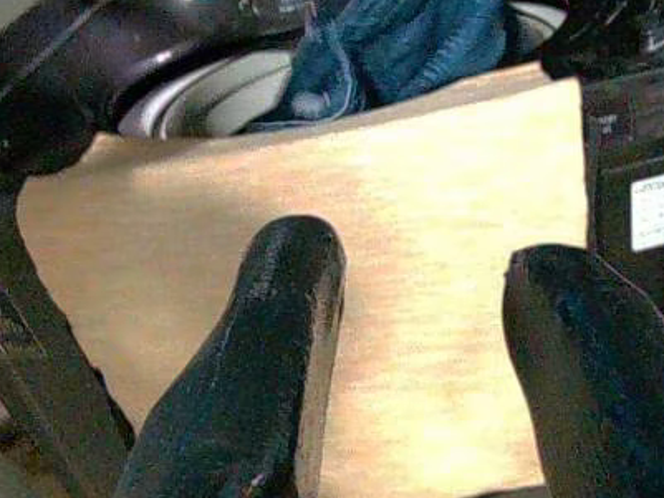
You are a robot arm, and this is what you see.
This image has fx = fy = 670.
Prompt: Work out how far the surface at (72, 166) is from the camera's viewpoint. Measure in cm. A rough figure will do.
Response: It's 46 cm away.

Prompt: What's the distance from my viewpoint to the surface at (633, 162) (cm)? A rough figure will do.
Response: About 35 cm from the camera.

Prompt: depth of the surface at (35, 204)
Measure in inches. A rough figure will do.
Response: It's 16 in away.

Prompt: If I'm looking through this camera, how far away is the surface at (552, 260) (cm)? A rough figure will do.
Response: I'd estimate 9 cm.

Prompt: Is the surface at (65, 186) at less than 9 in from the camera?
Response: No

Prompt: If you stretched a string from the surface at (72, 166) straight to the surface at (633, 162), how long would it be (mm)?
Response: Best guess: 357 mm.

